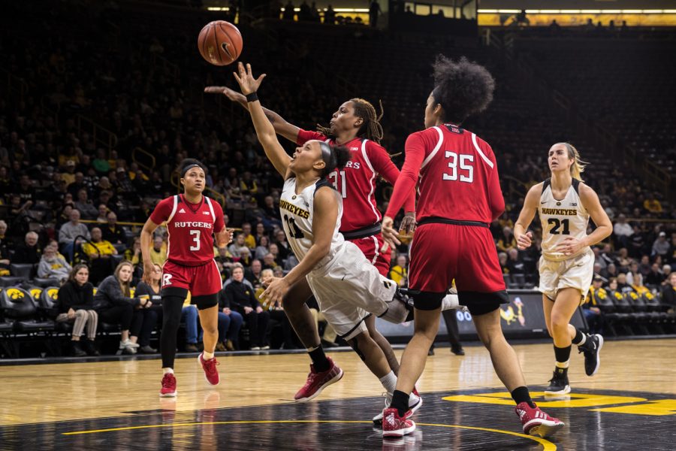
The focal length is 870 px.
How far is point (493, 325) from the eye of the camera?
476 cm

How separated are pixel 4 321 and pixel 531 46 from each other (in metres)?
26.5

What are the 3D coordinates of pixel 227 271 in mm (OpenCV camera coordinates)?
(-1655, 690, 12977)

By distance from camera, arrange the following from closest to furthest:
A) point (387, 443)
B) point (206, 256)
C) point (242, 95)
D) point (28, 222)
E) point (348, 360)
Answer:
point (387, 443)
point (242, 95)
point (206, 256)
point (348, 360)
point (28, 222)

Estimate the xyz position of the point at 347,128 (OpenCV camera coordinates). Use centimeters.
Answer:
(6, -62, 561)

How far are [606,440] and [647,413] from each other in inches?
49.7

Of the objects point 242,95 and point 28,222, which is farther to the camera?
point 28,222

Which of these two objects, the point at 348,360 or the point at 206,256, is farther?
the point at 348,360

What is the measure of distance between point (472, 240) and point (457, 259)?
0.14 meters

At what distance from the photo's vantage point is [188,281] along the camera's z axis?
7074mm

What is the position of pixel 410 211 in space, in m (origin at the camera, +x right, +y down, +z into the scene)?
(0.39, -0.07, 4.69)

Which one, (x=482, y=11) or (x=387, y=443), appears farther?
(x=482, y=11)

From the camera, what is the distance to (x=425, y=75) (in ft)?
95.5

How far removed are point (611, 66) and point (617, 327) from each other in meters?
16.8

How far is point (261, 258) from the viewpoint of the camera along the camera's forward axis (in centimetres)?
1408

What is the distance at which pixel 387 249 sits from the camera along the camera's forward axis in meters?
5.37

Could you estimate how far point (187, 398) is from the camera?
6594mm

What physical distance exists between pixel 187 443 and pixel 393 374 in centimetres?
145

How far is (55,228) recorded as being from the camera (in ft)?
43.7

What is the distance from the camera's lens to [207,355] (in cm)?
727

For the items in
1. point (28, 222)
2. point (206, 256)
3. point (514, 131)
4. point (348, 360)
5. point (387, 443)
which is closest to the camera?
point (387, 443)

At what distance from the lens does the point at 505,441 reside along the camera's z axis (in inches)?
172

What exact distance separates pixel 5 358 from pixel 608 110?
78.0ft
